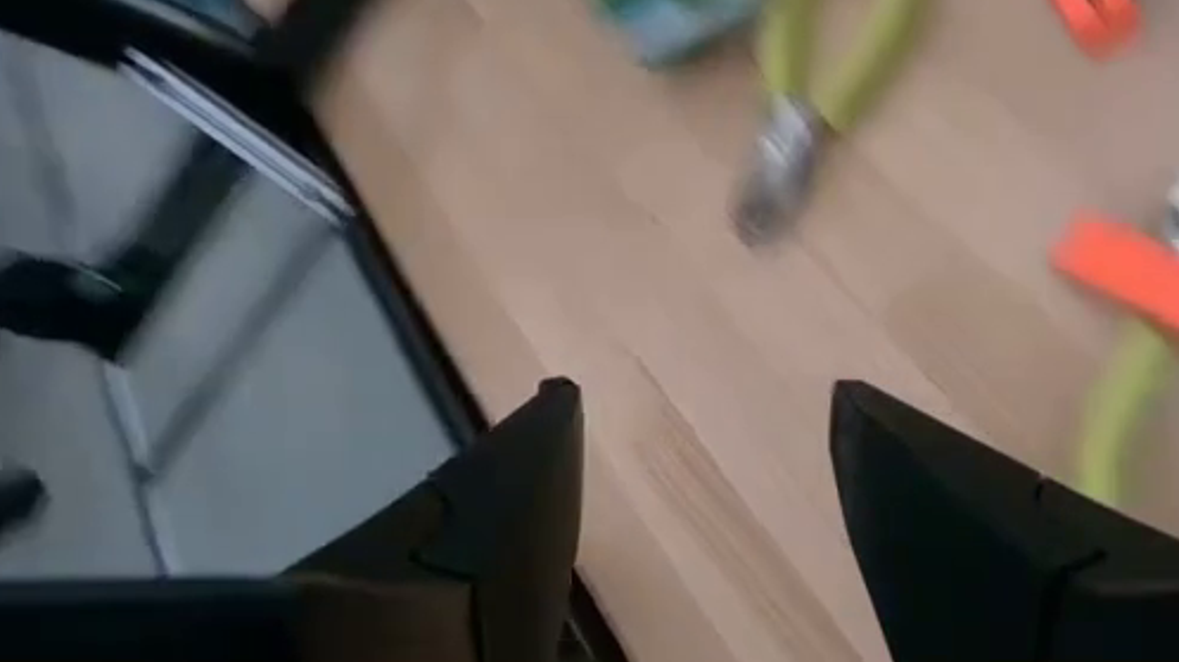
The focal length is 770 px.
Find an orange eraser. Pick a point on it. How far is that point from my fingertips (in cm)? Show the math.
Where the fingertips would meet: at (718, 415), depth ≈ 10.9 cm
Orange eraser: at (1125, 264), depth ≈ 25.8 cm
Forward = object depth − fingertip depth = 25.8 − 10.9 = 14.9 cm
Right of the fingertips ≈ 15.2 cm
Down from the fingertips ≈ -2.5 cm
Distance = √(forward² + right² + down²) = √(14.9² + 15.2² + (-2.5)²) = 21.4 cm
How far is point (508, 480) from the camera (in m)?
0.074
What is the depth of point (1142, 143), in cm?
27.4
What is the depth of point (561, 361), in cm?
39.7
